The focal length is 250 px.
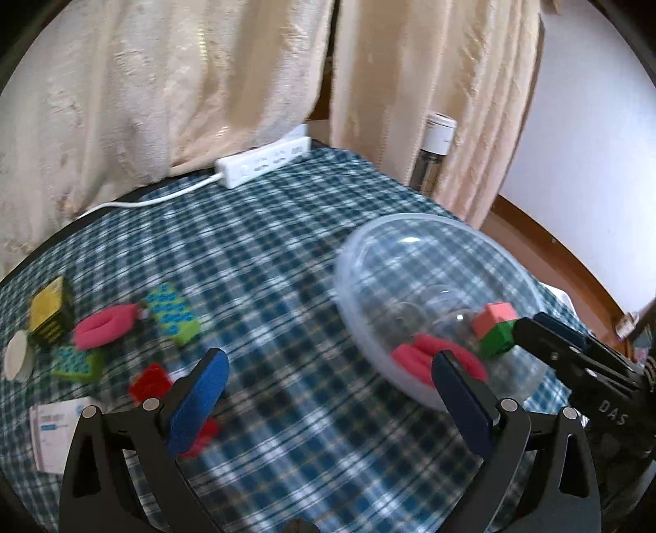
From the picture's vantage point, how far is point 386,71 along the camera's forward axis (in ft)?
1.27

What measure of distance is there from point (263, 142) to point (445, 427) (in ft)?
1.39

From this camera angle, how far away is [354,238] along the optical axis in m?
0.23

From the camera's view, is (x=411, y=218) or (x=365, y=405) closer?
(x=365, y=405)

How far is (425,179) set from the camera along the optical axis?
63.2cm

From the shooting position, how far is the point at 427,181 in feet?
2.10

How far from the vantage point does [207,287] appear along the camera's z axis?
0.22 meters

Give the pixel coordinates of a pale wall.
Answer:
[582, 135]

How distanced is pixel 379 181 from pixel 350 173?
0.05 m

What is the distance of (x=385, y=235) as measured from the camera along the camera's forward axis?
0.903 ft

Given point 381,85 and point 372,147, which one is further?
point 372,147

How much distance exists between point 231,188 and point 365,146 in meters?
0.35

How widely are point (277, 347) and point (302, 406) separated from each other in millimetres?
51

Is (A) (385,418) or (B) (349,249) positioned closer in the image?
(A) (385,418)

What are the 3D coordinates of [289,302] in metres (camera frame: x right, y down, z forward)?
(-0.034, 0.022, 0.217)

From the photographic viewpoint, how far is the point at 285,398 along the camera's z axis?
0.16m

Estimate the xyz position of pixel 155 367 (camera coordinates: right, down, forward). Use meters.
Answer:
(-0.122, 0.063, 0.139)

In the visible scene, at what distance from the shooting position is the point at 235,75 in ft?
1.00
